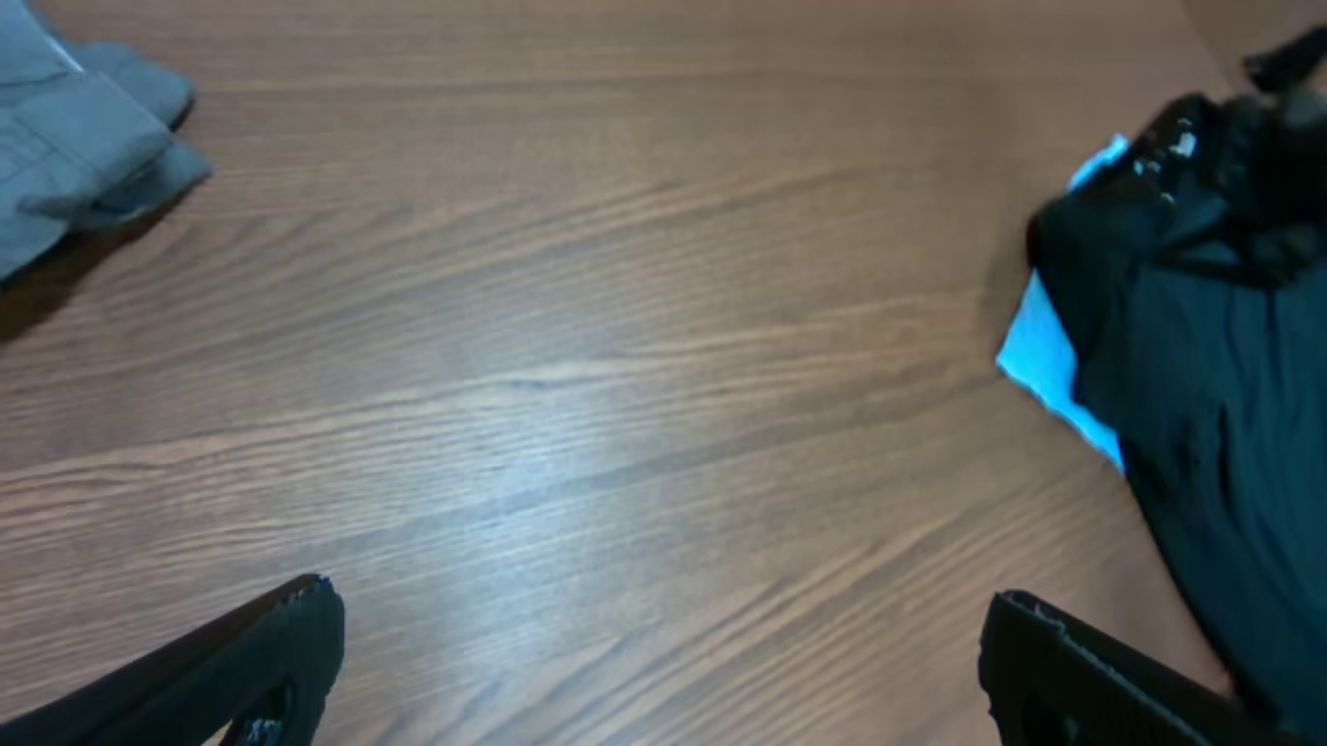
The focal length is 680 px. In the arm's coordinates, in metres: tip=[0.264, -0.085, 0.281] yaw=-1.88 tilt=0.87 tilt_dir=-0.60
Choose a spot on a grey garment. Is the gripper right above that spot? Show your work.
Grey garment: pixel (98, 164)
Spot straight below the gripper: (483, 623)
Error right in the image ≈ -0.198 m
Error up in the image ≈ 0.195 m
Image right, in the arm's axes = (cos(yaw), sin(yaw)) = (cos(-1.88), sin(-1.88)) = (-0.304, -0.953)
Image up, in the arm's axes = (-sin(yaw), cos(yaw)) = (0.953, -0.304)
Move = error right × image right + error up × image up = -0.198 × (-0.304, -0.953) + 0.195 × (0.953, -0.304) = (0.246, 0.129) m
Target = tip + move = (0.264, -0.085) + (0.246, 0.129) = (0.510, 0.044) m
Distance to move = √(0.246² + 0.129²) = 0.278 m
Lined up (within 0.02 m)? 0.278 ≥ 0.02, so no
